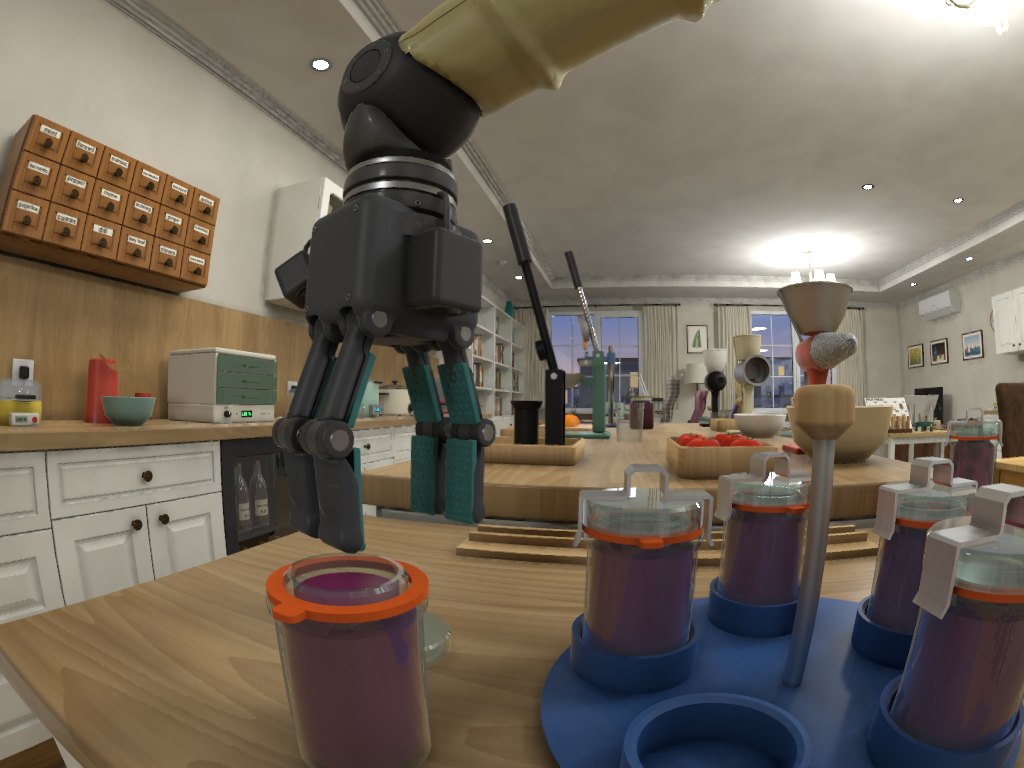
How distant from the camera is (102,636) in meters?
0.18

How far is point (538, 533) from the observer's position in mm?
457

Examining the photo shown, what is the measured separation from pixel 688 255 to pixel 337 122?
161.94 inches

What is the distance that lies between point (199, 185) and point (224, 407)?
104.2 cm

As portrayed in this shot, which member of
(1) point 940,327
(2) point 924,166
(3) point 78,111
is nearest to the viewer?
(3) point 78,111

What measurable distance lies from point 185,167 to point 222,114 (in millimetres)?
375

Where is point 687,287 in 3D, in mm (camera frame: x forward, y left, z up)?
(6069, -2341, 1287)

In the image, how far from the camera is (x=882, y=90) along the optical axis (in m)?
1.74

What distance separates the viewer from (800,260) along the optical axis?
4900mm

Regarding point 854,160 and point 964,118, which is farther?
point 854,160

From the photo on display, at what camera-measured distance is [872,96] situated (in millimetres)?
1824

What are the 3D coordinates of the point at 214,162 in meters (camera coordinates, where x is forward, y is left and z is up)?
(1.764, 1.366, 1.017)

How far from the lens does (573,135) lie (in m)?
2.78

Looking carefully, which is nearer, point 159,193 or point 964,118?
point 159,193

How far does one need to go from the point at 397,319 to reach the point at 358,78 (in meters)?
0.14

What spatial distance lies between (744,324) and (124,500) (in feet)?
23.07

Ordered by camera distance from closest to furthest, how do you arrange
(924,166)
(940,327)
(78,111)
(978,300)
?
(78,111), (924,166), (978,300), (940,327)

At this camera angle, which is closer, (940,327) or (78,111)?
(78,111)

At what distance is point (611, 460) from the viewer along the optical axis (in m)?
0.76

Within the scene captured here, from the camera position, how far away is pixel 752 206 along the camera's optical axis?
3.62 m

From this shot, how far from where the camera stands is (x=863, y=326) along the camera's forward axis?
19.742ft

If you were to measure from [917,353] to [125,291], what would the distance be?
838.6 centimetres

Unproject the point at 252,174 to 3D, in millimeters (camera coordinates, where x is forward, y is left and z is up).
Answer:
(2027, 1303, 1052)
